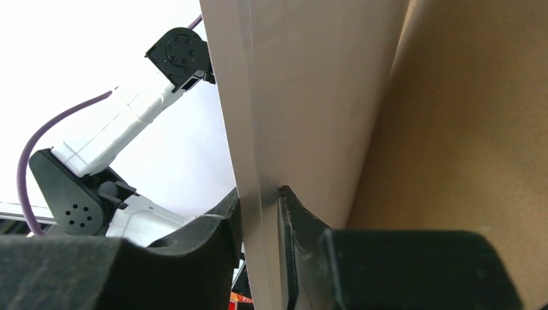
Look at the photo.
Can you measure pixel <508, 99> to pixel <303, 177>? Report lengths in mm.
142
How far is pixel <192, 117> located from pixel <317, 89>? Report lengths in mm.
513
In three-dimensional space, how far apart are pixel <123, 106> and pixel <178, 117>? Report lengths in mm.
261
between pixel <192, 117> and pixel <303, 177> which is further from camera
pixel <192, 117>
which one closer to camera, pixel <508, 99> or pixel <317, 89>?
pixel <317, 89>
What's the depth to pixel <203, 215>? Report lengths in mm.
99
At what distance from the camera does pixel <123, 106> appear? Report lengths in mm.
358
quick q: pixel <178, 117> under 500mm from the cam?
nope
